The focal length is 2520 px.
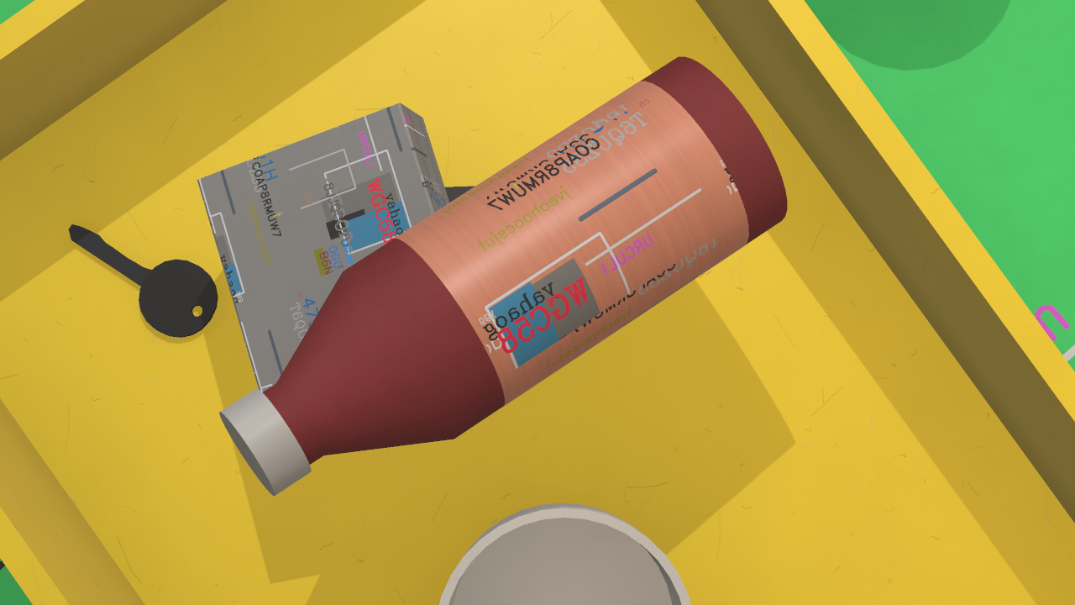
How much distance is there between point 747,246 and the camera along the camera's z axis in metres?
0.89

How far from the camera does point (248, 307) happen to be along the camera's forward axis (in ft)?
2.68

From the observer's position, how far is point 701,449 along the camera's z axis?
2.908 feet

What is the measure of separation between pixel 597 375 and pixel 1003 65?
0.18 meters

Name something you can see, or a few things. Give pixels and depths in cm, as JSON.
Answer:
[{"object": "key", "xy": [160, 286], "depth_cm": 88.6}]

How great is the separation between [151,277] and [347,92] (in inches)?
3.74

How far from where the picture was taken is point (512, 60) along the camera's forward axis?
2.935ft

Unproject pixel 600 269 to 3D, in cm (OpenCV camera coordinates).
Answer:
(1.9, -1.0, 75.1)

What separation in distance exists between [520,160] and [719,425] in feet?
0.53

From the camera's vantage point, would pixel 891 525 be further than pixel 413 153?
Yes

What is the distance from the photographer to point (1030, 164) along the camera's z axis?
0.90 m

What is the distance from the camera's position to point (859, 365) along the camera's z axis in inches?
34.97

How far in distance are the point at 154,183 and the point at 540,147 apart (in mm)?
182

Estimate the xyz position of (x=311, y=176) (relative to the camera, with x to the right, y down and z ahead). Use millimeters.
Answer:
(-73, -41, 817)

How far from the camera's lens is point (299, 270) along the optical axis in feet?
2.67

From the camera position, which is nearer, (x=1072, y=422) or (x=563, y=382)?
(x=1072, y=422)

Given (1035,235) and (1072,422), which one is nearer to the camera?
(1072,422)

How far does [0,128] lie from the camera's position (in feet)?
2.80
